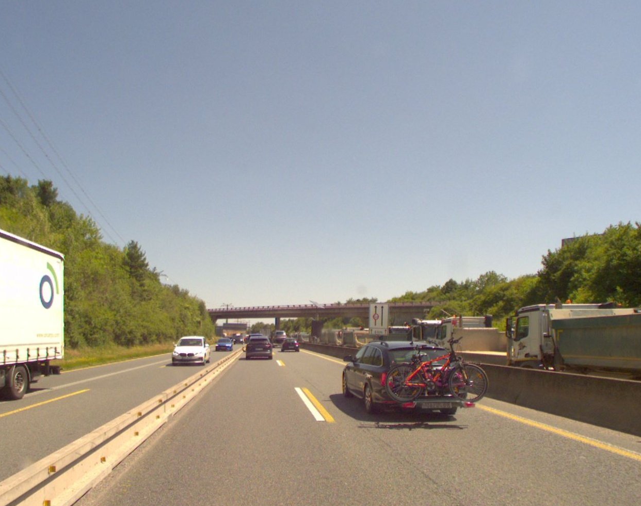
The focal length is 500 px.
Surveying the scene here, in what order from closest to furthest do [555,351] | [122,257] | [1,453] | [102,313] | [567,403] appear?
[1,453]
[567,403]
[555,351]
[102,313]
[122,257]

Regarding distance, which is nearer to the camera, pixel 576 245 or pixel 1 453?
pixel 1 453

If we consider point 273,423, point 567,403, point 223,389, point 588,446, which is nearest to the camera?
point 588,446

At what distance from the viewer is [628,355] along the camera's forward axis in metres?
12.7

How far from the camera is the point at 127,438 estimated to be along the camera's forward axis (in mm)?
6187

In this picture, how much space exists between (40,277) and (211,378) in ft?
21.2

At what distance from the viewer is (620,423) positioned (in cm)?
854

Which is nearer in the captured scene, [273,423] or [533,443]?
[533,443]

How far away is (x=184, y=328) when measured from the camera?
75.7 meters

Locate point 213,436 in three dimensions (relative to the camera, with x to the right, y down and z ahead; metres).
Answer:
(-1.66, 2.76, 7.19)

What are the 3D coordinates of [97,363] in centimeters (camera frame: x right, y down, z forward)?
(-1308, 625, 2709)

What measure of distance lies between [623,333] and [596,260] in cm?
4964

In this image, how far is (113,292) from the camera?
43.6 meters

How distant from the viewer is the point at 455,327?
26731mm

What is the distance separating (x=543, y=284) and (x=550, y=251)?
4.76 meters

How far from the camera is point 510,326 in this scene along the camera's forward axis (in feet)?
57.9

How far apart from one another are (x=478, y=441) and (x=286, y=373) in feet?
45.6

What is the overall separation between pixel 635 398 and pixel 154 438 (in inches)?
302

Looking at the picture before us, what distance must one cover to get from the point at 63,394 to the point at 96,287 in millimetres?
35794

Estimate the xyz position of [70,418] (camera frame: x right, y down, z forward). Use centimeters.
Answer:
(-483, 309, 871)

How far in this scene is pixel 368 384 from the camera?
9.81 metres

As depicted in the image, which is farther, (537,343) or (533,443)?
(537,343)

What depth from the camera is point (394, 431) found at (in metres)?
7.93
